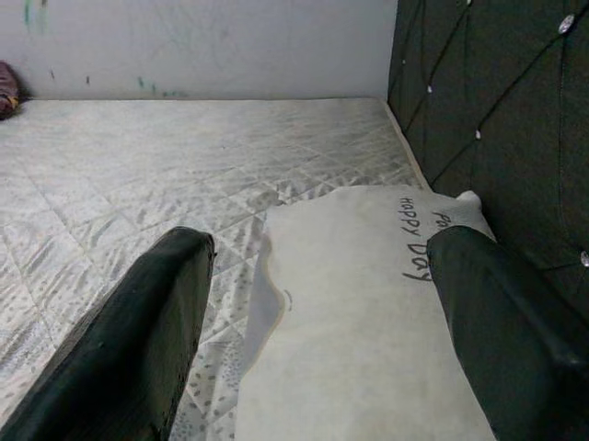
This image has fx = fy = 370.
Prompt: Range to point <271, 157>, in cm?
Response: 92.4 centimeters or so.

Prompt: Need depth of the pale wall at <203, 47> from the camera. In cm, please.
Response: 120.4 centimeters from the camera.

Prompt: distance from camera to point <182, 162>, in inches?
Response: 36.1 inches from the camera.

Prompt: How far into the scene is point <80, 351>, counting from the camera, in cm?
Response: The camera is 5.6 centimeters from point <80, 351>.

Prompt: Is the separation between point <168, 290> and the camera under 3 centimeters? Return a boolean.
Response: False

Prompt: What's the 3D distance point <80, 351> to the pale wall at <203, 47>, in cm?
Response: ~130.7 centimeters

